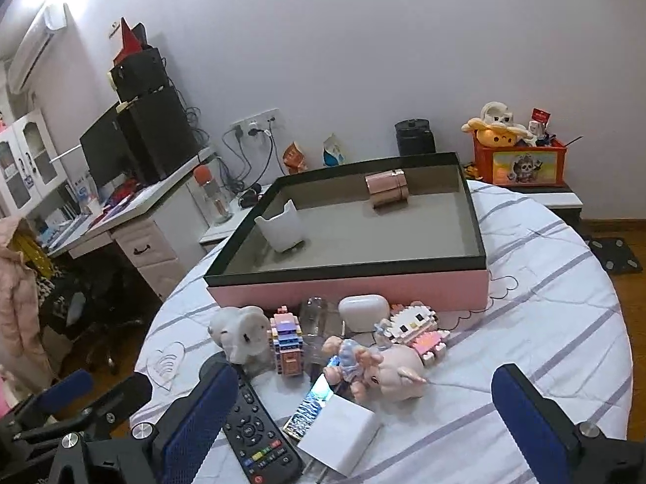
Quick check: width of the copper cylinder at (387, 188), in millimetres? Number only. Answer: 52
quick check: the pig doll at (393, 371) or the red toy box at (519, 159) closer to cam? Answer: pig doll
Estimate the true distance between the red toy box at (519, 159) and the white cup at (280, 230). (in millimetres) Number only. Answer: 885
From this vantage point, how far off is the copper cylinder at (387, 188), in millimetres? Number only. Answer: 385
The white charger at (341, 433) vs the white case at (363, 310), which is nearer the lens? Answer: white charger
Of the black remote at (260, 440) and the white cup at (280, 230), which is a longer way from the camera? Answer: white cup
